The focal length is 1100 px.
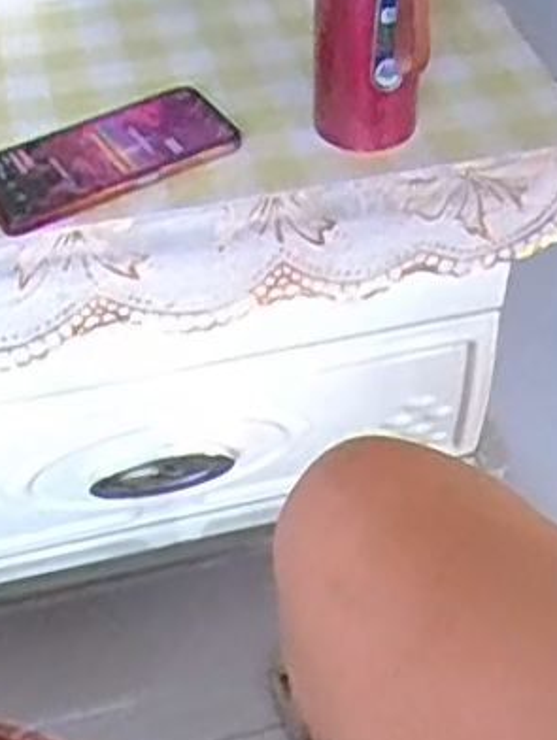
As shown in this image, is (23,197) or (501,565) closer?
(501,565)

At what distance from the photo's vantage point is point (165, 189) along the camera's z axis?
67.8 cm

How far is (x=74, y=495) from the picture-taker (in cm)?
89.7

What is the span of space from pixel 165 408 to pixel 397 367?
7.39 inches

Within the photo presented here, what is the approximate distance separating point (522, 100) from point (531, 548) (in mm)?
381

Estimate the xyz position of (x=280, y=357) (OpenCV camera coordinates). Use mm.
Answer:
(2, -9, 833)

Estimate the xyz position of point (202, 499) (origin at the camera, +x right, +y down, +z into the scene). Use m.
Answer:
(-0.064, 0.110, 0.944)

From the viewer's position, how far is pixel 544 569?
19.25 inches

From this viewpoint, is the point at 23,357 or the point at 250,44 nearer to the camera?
the point at 23,357

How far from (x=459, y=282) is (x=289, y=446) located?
0.708 feet

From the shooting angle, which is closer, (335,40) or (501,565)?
(501,565)

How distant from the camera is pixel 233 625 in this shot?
1.05m

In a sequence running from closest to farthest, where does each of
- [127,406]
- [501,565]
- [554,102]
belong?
[501,565] < [554,102] < [127,406]

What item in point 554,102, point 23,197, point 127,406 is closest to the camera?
point 23,197

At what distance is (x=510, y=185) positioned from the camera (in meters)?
0.74

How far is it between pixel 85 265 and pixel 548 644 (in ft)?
1.23

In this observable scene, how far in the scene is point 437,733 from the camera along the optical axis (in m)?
0.44

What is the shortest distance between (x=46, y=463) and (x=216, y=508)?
0.527 feet

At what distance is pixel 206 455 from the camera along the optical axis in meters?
0.88

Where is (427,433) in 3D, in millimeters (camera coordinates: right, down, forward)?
(130, 55, 955)

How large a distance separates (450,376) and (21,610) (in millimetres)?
440

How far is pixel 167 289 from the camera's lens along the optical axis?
72.3 cm

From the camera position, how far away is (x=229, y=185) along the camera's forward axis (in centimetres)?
68.4
